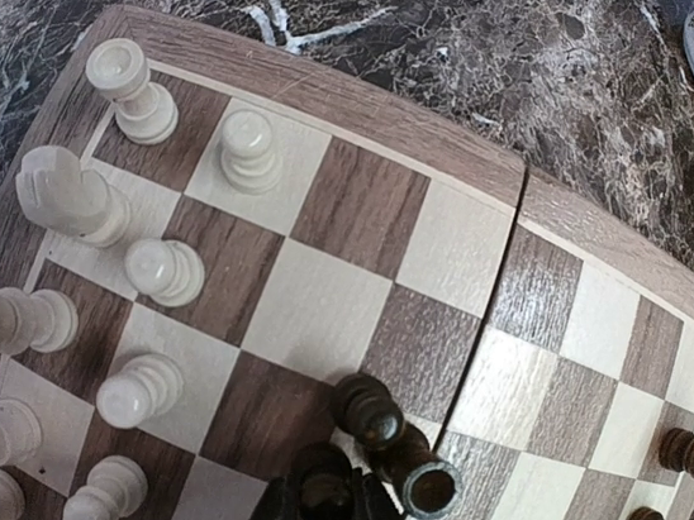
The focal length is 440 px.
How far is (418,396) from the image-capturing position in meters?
0.11

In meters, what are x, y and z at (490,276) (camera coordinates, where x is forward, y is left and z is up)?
(0.117, -0.040, -0.005)

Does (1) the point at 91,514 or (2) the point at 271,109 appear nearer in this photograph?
(1) the point at 91,514

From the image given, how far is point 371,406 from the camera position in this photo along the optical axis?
0.08 metres

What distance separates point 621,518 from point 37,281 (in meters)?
0.21

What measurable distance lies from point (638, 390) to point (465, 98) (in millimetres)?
124

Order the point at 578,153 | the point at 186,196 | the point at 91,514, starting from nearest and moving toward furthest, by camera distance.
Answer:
the point at 91,514 < the point at 186,196 < the point at 578,153

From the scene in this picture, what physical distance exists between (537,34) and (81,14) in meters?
0.19

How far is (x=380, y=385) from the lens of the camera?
0.10m

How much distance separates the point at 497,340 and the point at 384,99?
0.07 m

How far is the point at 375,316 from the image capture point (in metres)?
0.11

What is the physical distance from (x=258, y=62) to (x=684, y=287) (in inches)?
6.69

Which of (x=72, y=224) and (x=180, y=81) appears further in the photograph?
(x=180, y=81)

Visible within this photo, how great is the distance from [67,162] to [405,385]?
9.6cm

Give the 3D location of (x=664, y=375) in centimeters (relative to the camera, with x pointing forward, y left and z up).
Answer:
(12.7, -11.8, -4.2)

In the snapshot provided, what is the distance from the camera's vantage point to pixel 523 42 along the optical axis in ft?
0.53

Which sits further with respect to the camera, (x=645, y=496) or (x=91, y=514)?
(x=645, y=496)

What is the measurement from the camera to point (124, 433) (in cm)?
9.7

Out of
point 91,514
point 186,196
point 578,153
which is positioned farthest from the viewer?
point 578,153

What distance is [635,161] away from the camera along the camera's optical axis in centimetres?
16.6

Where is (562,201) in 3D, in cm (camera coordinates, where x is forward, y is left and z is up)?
(12.5, -6.8, 1.8)

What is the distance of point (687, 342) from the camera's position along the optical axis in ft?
0.43

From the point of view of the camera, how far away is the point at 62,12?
0.425 feet
